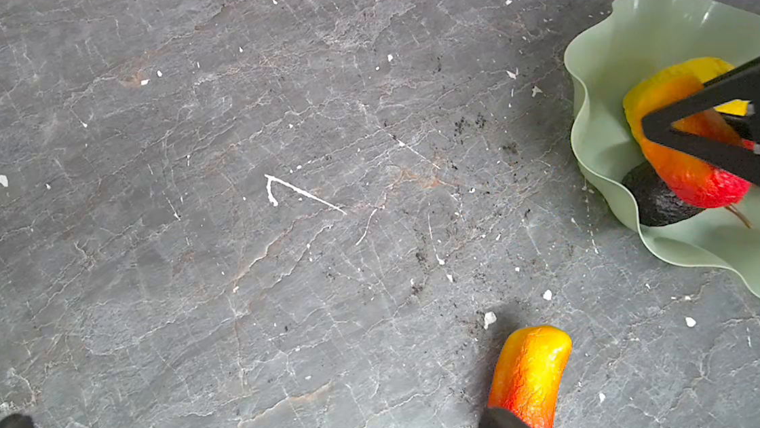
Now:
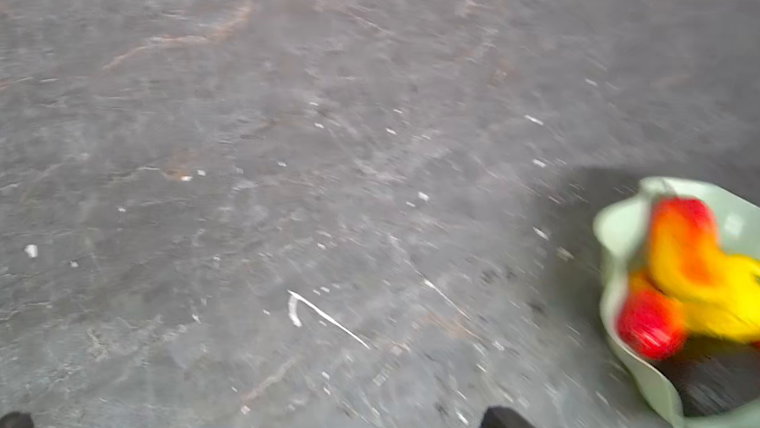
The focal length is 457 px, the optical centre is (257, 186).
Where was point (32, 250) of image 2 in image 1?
[3, 180]
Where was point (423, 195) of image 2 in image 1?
[389, 56]
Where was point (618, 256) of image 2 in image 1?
[587, 84]
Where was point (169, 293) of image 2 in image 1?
[147, 197]
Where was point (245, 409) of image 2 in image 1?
[236, 288]
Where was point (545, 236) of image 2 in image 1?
[515, 76]
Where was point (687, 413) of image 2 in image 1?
[653, 221]
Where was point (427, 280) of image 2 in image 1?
[399, 141]
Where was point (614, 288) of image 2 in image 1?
[584, 116]
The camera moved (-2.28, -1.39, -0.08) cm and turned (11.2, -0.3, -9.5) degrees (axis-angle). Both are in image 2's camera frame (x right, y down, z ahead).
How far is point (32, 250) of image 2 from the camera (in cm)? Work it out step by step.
In image 1: (3, 180)
Lens distortion: small
Without the rotation = (3, 180) rotated by (-11.2, 0.3, 9.5) degrees = (1, 227)
Parallax in x = 1 − 32 = -31 px
Pixels from centre = 1 − 257 = -256 px
Depth = (focal length × move right − pixels from centre × move ahead) / parallax = (457 × (-2.28) − (-256) × (-0.08)) / (-31) = (-1041.96 − 20.48) / (-31) = -1062.44 / (-31) = 34.3 cm
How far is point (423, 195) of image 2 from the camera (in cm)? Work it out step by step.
In image 1: (389, 56)
Lens distortion: small, but non-square pixels can throw off triangulation
Depth ≈ 41.8 cm
